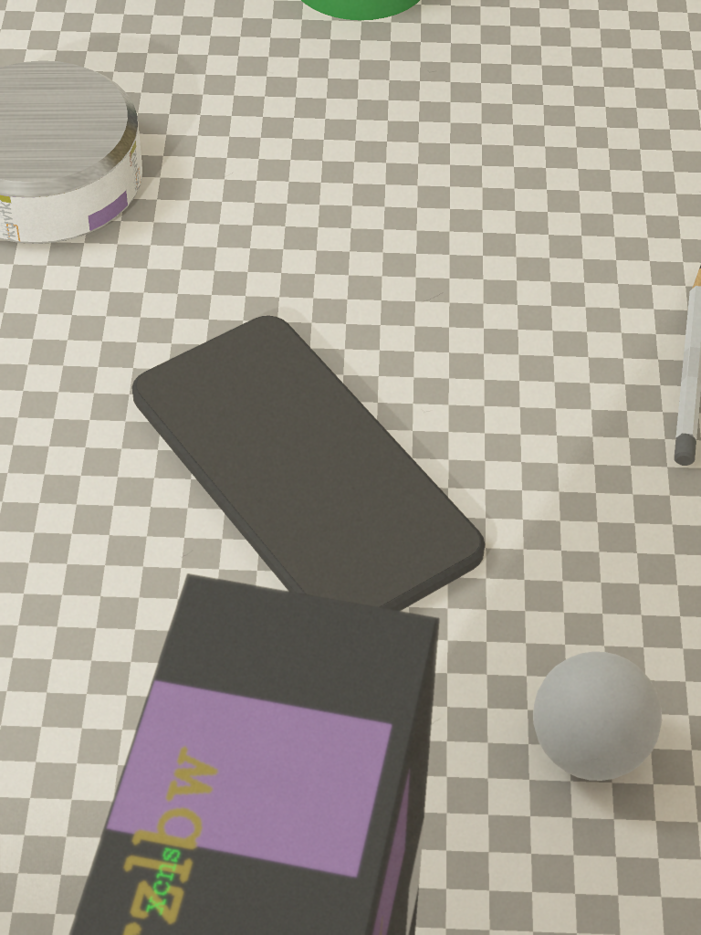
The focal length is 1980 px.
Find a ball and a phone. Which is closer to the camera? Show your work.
Ball: pixel (597, 716), depth ≈ 64.2 cm
Phone: pixel (307, 469), depth ≈ 74.7 cm
Compare the depths: 64.2 < 74.7
Closer to the camera: ball
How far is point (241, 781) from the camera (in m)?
0.419
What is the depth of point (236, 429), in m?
0.759
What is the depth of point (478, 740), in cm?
68.2
